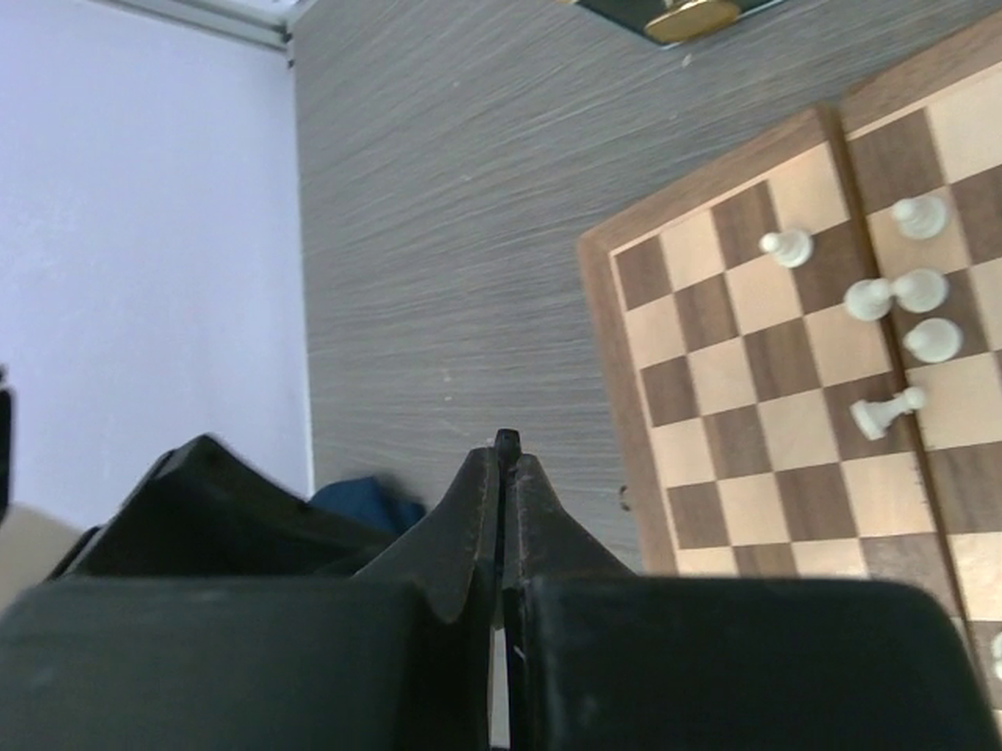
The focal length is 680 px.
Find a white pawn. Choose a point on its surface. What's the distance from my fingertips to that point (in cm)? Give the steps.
Where the fingertips would meet: at (500, 466), depth ≈ 14.9 cm
White pawn: at (875, 413), depth ≈ 25.0 cm
Forward = object depth - fingertip depth = 25.0 - 14.9 = 10.1 cm
Right of the fingertips ≈ 13.7 cm
Down from the fingertips ≈ -0.7 cm
Distance = sqrt(forward^2 + right^2 + down^2) = sqrt(10.1^2 + 13.7^2 + (-0.7)^2) = 17.0 cm
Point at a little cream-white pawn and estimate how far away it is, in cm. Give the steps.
Location: (788, 243)
Opposite edges: (761, 249), (811, 249)
Apparent span = 811 - 761 = 50 px
Actual span ≈ 2.0 cm
Depth = focal length * actual span / apparent span = 680 * 2.0 / 50 = 27.2 cm
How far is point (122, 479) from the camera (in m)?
0.651
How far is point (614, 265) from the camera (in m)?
0.356
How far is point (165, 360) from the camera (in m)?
0.676
